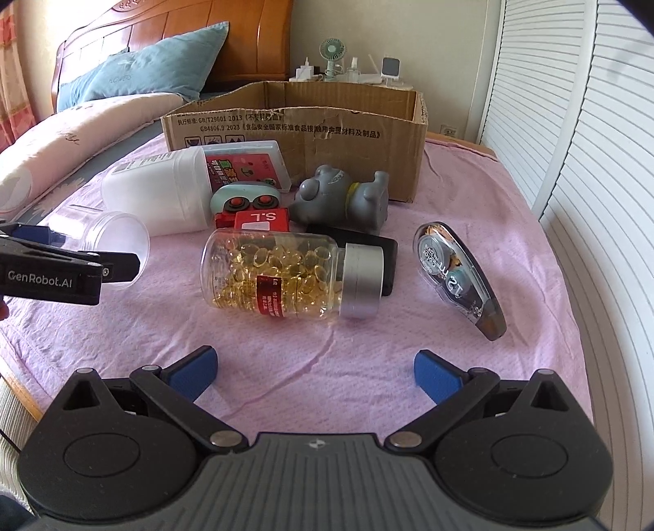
Q: If a lidar swept both from the same distance, which of the silver cap at column 364, row 260 or the jar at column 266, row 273 would it hit with fewer beams?
A: the silver cap
Q: Could a hand that only just wraps around the jar manage to wrap around the silver cap at column 364, row 260?
A: yes
